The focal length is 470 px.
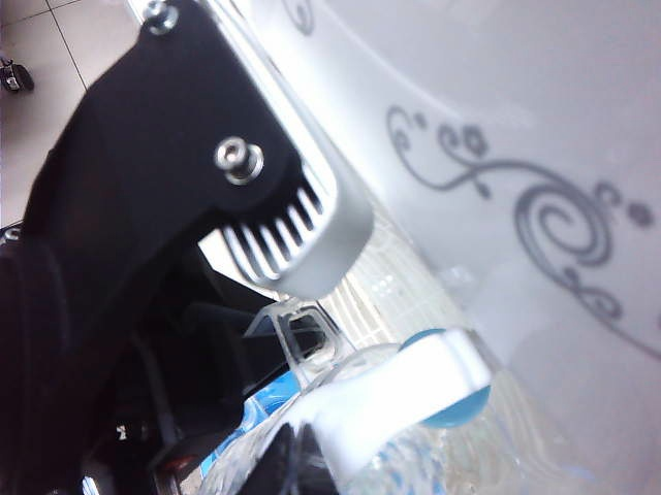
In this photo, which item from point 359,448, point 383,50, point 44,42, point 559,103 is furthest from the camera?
point 44,42

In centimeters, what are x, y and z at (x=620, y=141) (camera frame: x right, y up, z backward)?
(2.6, 0.9, -4.3)

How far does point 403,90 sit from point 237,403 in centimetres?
9.0

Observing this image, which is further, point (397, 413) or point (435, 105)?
point (397, 413)

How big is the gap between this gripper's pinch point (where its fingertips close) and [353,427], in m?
0.01

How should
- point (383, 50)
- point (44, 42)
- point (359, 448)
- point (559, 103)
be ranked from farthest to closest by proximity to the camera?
point (44, 42)
point (359, 448)
point (383, 50)
point (559, 103)

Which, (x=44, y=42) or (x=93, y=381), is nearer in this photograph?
(x=93, y=381)

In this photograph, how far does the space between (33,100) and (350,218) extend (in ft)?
4.46

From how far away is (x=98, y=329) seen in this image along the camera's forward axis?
9.7 cm

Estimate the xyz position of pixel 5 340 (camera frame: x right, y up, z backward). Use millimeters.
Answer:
(-69, -20, -98)

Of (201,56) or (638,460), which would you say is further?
(201,56)

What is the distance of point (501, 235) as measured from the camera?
66mm

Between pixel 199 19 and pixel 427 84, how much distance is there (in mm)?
51

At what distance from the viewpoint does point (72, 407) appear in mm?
99

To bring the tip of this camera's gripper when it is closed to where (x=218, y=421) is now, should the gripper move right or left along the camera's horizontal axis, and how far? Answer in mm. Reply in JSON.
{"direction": "left", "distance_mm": 20}

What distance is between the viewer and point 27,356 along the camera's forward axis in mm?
99

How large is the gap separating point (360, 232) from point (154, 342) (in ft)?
0.22

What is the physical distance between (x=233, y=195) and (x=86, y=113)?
0.05m

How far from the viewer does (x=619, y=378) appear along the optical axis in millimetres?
60

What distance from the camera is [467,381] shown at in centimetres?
9.7

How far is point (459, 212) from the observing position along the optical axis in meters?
0.07

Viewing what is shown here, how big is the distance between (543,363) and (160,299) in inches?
4.05

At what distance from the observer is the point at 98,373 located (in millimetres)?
101

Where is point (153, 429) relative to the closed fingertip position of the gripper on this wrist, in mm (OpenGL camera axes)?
(-33, -5, -12)

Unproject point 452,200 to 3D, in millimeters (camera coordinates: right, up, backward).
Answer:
(18, 7, -71)

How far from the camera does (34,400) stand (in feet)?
0.32

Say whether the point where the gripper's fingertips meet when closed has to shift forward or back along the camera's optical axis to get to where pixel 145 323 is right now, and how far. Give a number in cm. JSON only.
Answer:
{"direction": "forward", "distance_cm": 2.9}
